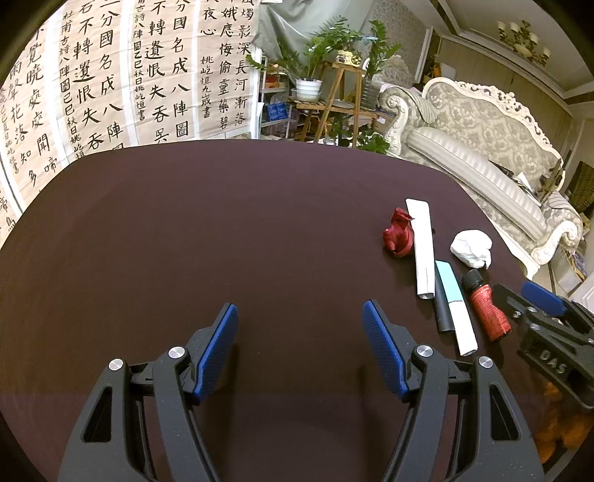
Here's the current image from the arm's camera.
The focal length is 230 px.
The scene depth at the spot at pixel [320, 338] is 5.2 in.
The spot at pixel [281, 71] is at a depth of 42.0 in.
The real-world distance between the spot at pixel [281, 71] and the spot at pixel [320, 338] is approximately 58.4 in.
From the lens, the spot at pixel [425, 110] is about 53.2 in away.
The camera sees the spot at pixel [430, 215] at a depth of 9.5 in.
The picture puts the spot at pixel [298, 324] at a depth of 5.4 in.
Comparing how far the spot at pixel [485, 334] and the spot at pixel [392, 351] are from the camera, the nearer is the spot at pixel [392, 351].
